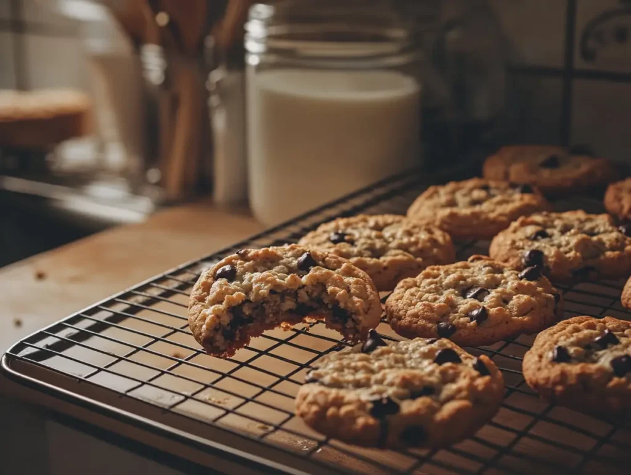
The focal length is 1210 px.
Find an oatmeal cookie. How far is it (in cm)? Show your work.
Location: (400, 393)
Opposite edges: (296, 398), (502, 389)
Size in the image = √((502 − 296)² + (398 − 389)²) = 206 px
True size ≈ 8.3 cm
Depth = focal length × true size ÷ size in the image = 1210 × 8.3 ÷ 206 = 48.8 cm
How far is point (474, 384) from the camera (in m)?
0.487
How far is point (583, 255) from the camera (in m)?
0.596
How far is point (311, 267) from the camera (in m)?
0.554
